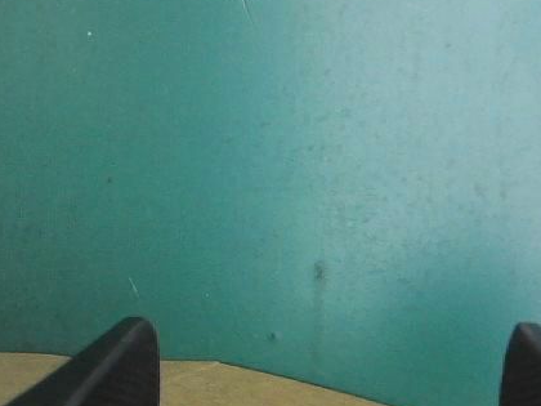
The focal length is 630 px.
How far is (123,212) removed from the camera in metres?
0.33

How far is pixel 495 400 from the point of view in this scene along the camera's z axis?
0.27 m

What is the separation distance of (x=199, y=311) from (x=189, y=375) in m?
0.04

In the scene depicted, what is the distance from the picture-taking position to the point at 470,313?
27.3 cm

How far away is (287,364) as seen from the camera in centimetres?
29.8

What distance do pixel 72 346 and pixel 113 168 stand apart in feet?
0.30

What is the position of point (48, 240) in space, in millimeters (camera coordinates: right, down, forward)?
(-115, 19, 345)

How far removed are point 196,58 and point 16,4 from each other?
0.372ft

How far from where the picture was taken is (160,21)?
0.34 m

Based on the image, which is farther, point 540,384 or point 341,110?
point 341,110

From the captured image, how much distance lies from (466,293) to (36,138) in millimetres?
236

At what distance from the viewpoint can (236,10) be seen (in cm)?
32.2

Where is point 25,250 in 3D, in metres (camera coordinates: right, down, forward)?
(-0.128, 0.025, 0.348)

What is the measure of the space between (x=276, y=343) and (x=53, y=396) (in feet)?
0.71

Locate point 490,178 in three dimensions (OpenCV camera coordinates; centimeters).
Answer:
(9.7, -1.1, 27.5)

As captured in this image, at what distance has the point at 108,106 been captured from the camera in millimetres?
340

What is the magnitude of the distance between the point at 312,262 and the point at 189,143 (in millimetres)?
87

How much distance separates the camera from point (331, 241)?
296mm

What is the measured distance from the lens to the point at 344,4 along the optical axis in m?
0.30

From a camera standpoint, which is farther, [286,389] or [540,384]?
[286,389]

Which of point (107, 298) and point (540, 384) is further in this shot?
point (107, 298)
